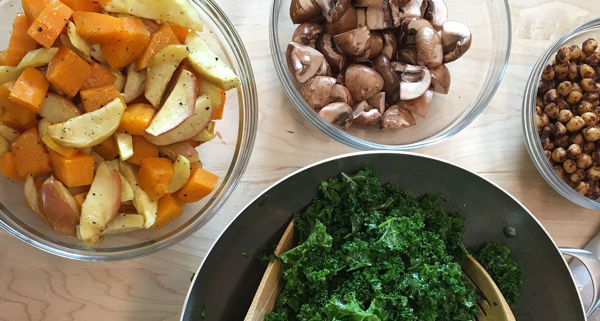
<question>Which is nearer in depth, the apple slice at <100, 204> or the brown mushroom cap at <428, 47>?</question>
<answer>The apple slice sits closer.</answer>
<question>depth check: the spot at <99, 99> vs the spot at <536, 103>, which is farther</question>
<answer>It would be the spot at <536, 103>.</answer>
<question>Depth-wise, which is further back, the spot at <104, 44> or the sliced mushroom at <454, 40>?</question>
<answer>The sliced mushroom at <454, 40> is farther.</answer>
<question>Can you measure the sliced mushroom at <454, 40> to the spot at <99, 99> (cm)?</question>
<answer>I'd say 29.2 cm.</answer>
